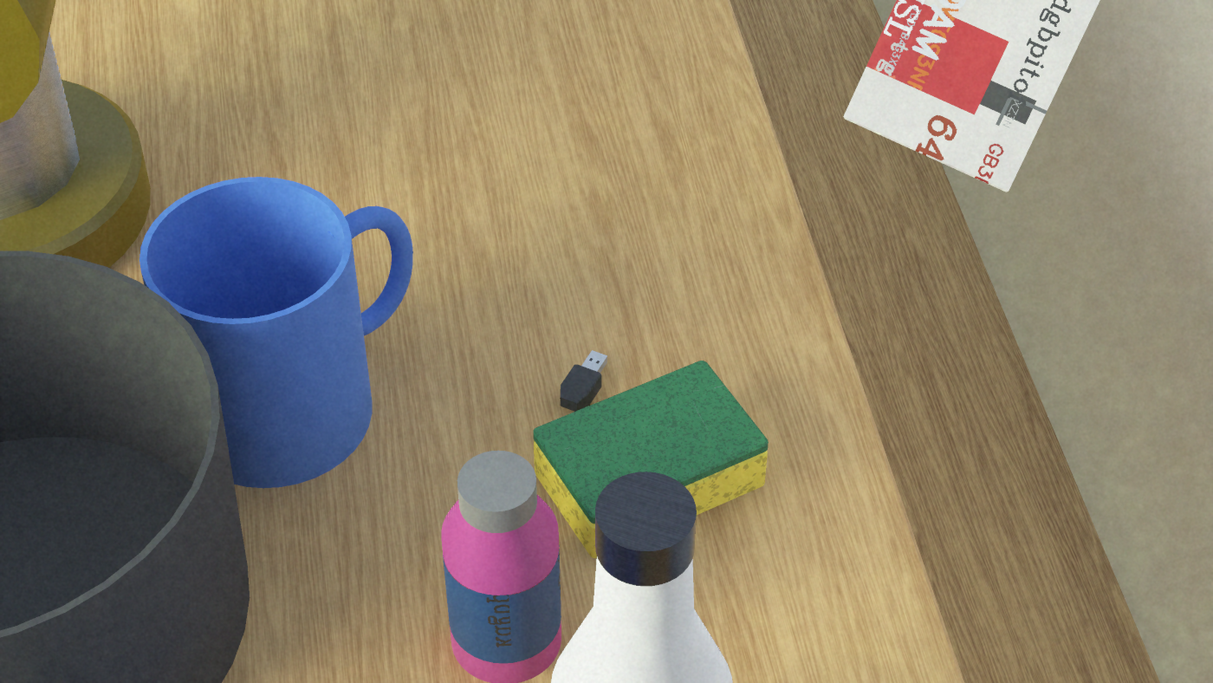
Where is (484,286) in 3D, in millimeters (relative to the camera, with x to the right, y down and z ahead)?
(-59, -27, 1000)

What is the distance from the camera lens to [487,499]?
778mm

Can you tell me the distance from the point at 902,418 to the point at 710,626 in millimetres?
915

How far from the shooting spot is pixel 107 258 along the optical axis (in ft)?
3.276

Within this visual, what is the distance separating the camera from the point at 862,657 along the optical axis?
85.3 centimetres

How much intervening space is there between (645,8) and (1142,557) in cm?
67.3

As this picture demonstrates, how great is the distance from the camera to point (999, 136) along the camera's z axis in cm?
92.9

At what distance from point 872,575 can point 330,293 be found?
0.847ft

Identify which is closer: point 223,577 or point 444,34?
point 223,577

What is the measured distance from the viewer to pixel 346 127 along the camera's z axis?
3.542 feet

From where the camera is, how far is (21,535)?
2.923 feet

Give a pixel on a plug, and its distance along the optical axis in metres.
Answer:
[582, 382], 0.943 metres

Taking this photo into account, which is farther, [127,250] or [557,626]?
[127,250]

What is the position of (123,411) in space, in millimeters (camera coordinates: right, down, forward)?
(-212, 31, 907)

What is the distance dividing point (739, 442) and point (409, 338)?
0.178 metres

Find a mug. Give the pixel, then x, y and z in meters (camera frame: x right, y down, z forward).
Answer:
(295,351), at (-0.129, 0.004, 0.858)

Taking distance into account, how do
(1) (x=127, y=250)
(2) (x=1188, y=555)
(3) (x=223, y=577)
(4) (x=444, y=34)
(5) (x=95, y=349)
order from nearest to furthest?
1. (3) (x=223, y=577)
2. (5) (x=95, y=349)
3. (1) (x=127, y=250)
4. (4) (x=444, y=34)
5. (2) (x=1188, y=555)

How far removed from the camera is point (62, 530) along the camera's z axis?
89.3cm

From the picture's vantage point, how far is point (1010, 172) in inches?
36.64
